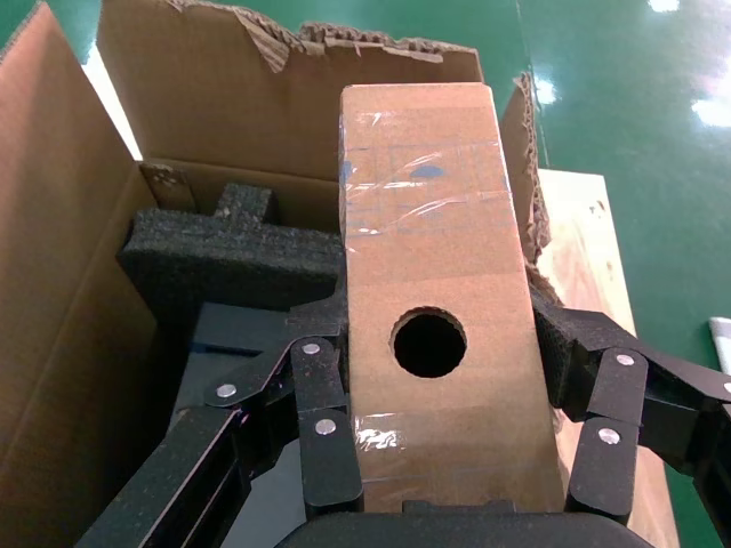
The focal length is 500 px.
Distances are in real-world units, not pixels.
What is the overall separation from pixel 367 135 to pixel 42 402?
0.309m

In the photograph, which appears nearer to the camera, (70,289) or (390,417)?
(390,417)

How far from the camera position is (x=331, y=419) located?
0.305 ft

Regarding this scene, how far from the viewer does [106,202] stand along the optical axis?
0.389m

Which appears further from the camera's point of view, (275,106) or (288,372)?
(275,106)

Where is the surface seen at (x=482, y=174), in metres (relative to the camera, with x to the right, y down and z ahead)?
(0.035, -0.029, 0.145)

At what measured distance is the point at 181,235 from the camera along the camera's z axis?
408 mm

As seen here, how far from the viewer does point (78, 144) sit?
13.68 inches

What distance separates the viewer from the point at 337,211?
0.470m

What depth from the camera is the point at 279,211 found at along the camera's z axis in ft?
1.533

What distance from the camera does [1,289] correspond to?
294 millimetres

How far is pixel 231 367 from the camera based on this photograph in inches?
17.93

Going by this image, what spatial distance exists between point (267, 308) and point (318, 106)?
0.610 ft

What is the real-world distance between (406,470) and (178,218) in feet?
1.152

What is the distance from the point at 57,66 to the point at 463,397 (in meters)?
0.329

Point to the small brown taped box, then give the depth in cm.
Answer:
[427,227], 13.9 cm

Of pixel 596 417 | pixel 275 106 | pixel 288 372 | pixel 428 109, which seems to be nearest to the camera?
pixel 596 417

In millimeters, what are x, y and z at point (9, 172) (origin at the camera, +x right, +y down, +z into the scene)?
(-197, -56, 289)
